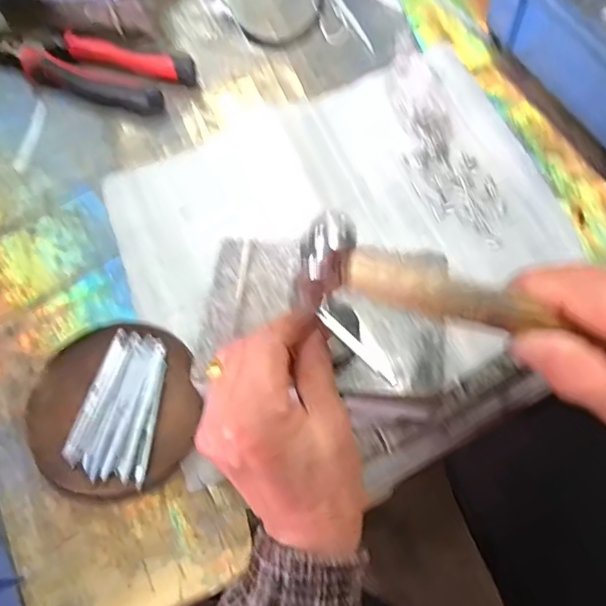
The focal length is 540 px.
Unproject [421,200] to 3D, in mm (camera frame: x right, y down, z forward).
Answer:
(97, -81, 437)

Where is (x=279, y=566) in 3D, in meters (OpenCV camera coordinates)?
(-0.010, 0.119, 0.237)

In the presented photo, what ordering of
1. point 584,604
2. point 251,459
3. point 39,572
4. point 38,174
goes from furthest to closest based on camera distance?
point 38,174 → point 584,604 → point 39,572 → point 251,459

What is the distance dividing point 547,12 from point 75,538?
19.82 inches

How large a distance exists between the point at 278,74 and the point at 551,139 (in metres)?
0.245

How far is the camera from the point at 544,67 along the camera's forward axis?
17.90 inches

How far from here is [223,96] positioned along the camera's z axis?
19.10 inches

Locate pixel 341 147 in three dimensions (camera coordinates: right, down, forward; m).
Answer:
(0.033, -0.127, 0.454)

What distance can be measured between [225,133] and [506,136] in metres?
0.237

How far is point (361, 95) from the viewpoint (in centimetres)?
48.0

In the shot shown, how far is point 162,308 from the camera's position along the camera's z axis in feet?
1.330

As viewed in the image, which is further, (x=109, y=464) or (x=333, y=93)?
(x=333, y=93)

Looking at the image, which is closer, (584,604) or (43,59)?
(584,604)

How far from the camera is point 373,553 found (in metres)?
0.832

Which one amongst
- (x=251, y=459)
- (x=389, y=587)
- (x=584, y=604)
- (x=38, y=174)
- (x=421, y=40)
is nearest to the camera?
(x=251, y=459)

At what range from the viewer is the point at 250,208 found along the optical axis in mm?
439

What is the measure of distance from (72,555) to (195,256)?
8.75 inches

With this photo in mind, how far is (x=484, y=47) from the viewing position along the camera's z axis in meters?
0.500

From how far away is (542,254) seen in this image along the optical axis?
403 mm

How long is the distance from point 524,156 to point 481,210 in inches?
2.58

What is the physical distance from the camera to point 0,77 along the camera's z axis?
1.671 feet

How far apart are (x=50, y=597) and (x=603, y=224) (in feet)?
1.550

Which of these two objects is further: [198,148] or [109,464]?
[198,148]
